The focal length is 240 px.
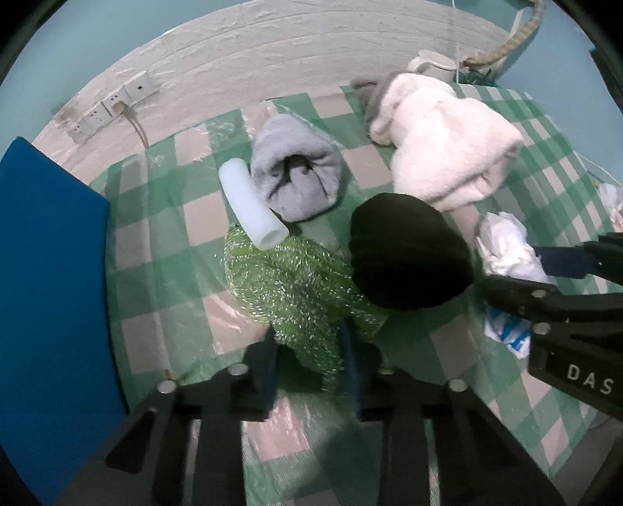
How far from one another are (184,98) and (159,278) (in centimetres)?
66.3

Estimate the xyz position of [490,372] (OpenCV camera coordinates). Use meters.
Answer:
(0.121, 0.073, 0.112)

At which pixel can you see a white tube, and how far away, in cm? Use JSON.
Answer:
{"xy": [251, 205], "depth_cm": 12.9}

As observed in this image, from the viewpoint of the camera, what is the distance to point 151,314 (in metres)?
0.12

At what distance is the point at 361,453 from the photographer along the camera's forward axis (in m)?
0.10

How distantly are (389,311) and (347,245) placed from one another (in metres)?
0.05

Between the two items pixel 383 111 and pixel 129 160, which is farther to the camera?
pixel 129 160

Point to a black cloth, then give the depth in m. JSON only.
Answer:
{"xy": [406, 251], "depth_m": 0.096}

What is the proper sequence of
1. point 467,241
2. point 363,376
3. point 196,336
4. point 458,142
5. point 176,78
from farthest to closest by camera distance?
point 176,78 → point 467,241 → point 196,336 → point 458,142 → point 363,376

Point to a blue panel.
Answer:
(47, 280)

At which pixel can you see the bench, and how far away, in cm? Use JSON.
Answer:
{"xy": [163, 240], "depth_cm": 13.7}

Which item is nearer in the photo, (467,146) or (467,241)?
(467,146)

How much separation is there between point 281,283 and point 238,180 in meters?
0.07

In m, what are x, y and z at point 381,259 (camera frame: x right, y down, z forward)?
(0.031, -0.001, 0.101)

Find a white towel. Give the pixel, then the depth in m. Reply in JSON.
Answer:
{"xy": [444, 155], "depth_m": 0.103}

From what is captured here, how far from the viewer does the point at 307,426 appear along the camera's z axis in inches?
4.25

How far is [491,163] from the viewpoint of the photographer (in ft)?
0.32

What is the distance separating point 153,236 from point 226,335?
3.34 inches

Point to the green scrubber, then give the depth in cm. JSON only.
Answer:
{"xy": [287, 280], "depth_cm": 11.8}

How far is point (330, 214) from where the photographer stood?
14.7 centimetres

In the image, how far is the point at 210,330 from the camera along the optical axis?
12.2 centimetres

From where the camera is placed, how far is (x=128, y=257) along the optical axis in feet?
0.42

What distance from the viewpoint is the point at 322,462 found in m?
0.10
